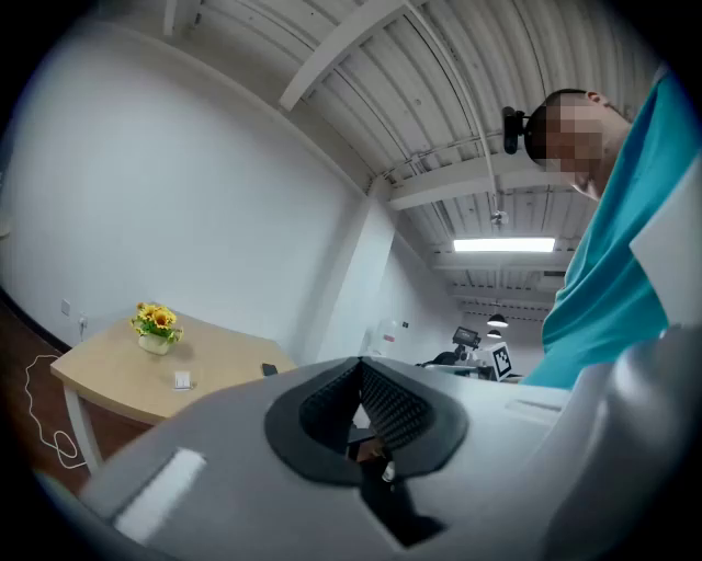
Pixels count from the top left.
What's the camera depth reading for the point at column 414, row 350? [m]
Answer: 3.11 m
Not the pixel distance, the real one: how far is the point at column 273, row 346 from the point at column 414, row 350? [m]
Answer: 2.86 m
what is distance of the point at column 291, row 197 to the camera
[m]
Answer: 1.34 m
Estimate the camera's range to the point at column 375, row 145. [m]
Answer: 1.53 m
